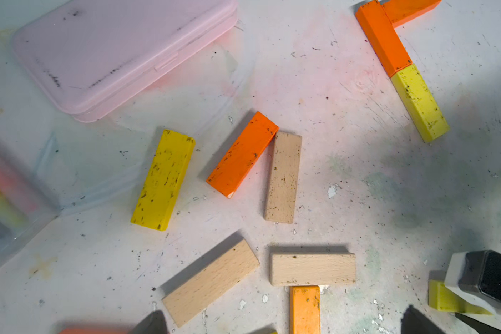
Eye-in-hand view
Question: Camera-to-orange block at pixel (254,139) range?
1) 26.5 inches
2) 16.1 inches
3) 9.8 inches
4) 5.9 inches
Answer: 3) 9.8 inches

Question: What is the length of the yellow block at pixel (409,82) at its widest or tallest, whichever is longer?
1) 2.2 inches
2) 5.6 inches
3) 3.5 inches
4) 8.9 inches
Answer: 3) 3.5 inches

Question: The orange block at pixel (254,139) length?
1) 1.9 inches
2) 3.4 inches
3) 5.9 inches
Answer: 2) 3.4 inches

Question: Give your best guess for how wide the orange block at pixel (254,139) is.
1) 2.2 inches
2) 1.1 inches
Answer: 2) 1.1 inches

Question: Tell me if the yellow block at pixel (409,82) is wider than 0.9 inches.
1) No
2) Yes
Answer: 2) Yes

